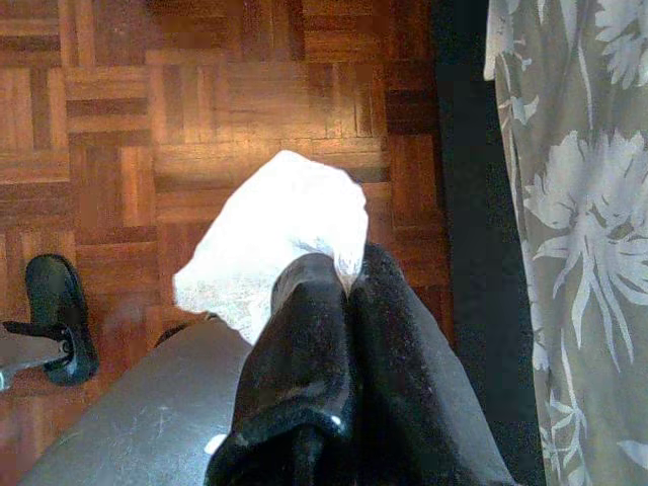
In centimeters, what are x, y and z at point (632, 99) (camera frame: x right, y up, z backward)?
(22.2, 10.0, -28.9)

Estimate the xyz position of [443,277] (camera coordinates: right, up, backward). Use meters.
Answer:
(0.205, -0.062, -0.680)

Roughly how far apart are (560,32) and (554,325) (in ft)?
0.855

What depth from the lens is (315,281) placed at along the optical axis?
71 mm

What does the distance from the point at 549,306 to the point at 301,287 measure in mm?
394

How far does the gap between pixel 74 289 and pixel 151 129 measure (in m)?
0.274

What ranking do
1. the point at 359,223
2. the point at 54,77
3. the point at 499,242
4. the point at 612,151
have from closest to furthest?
the point at 359,223 < the point at 612,151 < the point at 499,242 < the point at 54,77

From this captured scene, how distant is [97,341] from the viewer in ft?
2.114

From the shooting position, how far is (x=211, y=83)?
646 mm

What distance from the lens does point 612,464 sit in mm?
332

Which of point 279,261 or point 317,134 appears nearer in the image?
point 279,261

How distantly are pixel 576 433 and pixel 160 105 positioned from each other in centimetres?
67.5

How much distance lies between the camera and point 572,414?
1.197 ft

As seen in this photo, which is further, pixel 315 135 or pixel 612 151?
pixel 315 135

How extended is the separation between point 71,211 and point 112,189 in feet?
0.236

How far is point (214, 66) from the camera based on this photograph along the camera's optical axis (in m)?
0.647

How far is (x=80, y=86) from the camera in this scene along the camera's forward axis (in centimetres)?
63.9

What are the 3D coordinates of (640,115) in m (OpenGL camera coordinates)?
(0.225, 0.088, -0.285)

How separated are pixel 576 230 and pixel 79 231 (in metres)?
0.663

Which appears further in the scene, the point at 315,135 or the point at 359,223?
the point at 315,135

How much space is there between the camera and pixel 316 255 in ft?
0.278

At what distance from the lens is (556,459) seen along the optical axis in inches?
15.27

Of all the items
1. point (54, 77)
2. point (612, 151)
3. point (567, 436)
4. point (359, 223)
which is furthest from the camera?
point (54, 77)
